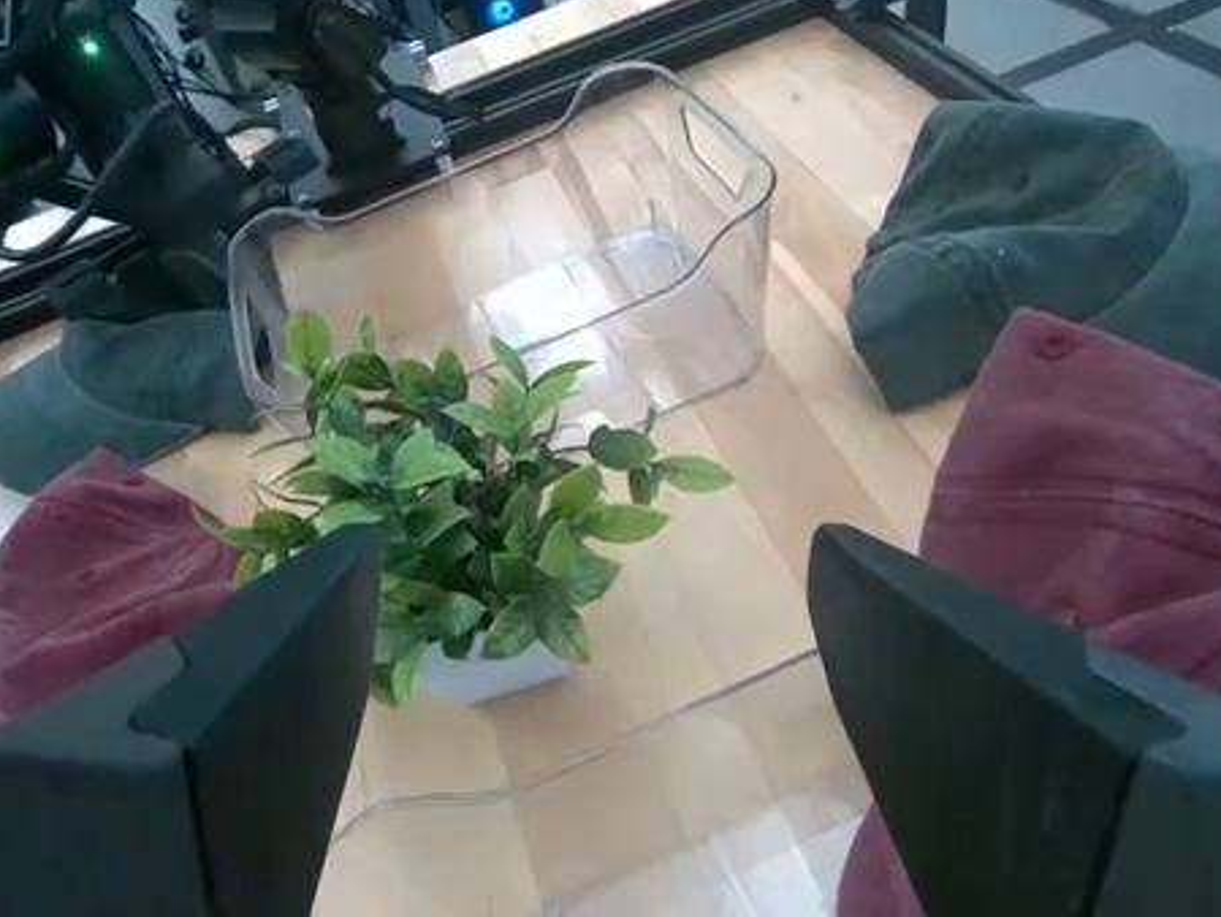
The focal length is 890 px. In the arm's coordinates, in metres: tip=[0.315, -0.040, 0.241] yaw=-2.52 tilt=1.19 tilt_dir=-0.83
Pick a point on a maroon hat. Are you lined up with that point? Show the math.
Maroon hat: at (1170, 486)
Spot straight below the gripper: below the picture
Offset right in the picture: about 0.105 m
Offset up in the picture: about 0.054 m
Picture right, in the arm's axes = (cos(yaw), sin(yaw)) = (cos(-2.52), sin(-2.52)) = (-0.813, -0.582)
Picture up, in the arm's axes = (-sin(yaw), cos(yaw)) = (0.582, -0.813)
Move = offset right * picture right + offset up * picture up = 0.105 * (-0.813, -0.582) + 0.054 * (0.582, -0.813) = (-0.054, -0.105) m
Goal = tip + move = (0.315, -0.040) + (-0.054, -0.105) = (0.261, -0.145) m
Length of the move = sqrt((-0.054)^2 + (-0.105)^2) = 0.118 m
Lined up (within 0.02 m)? 0.118 >= 0.02, so no
